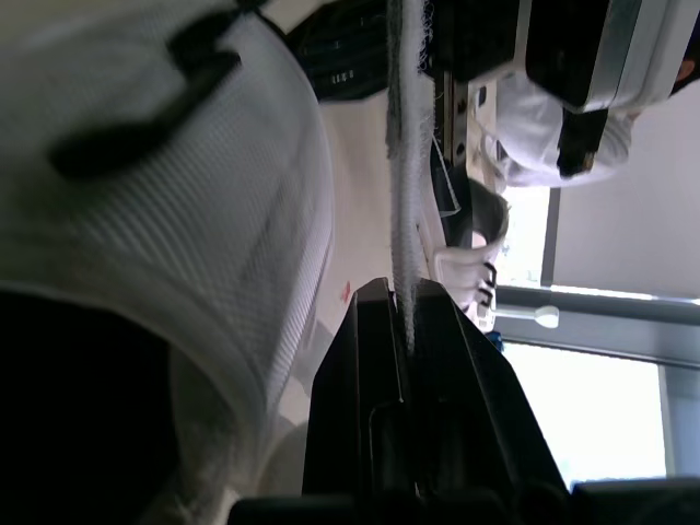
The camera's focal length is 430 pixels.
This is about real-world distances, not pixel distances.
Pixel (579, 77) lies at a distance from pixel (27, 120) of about 5 inches.
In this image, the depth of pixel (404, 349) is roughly 3 inches.
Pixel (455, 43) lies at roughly 5 inches from the camera.
